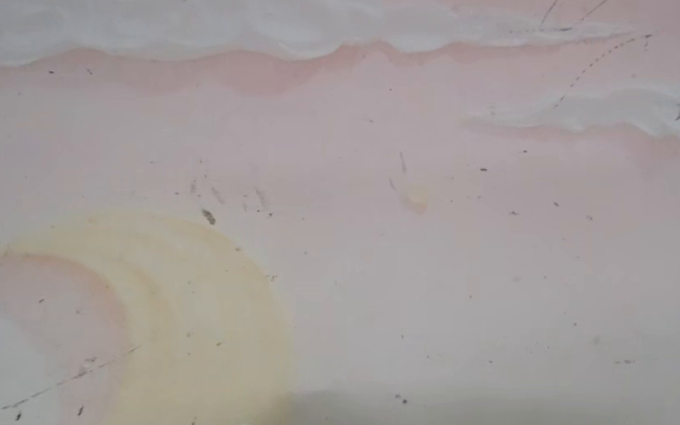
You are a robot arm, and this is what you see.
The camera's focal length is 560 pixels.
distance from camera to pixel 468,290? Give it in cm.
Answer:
25.0 cm
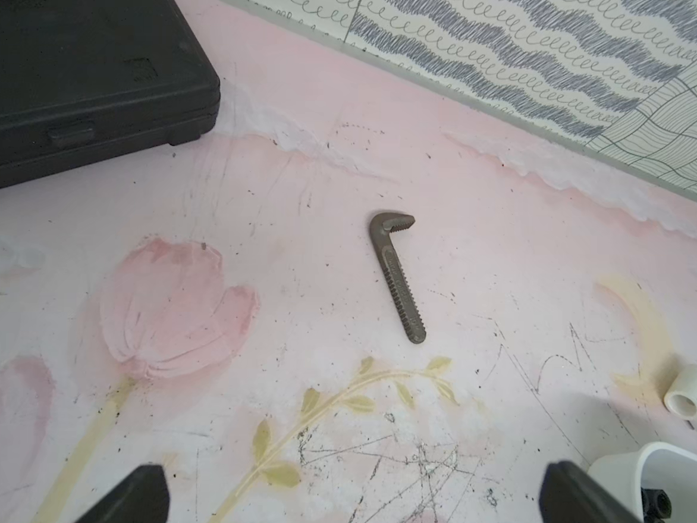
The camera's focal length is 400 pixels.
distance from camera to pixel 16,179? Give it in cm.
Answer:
32.6 cm
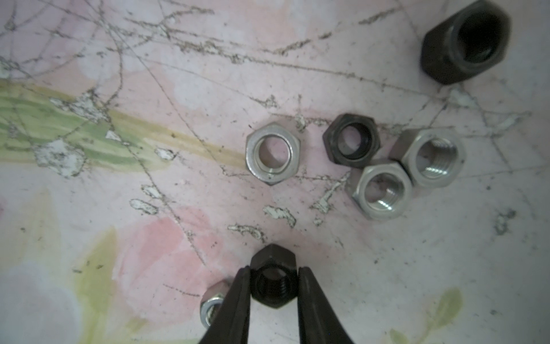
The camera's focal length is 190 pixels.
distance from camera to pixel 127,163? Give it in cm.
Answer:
9.8 cm
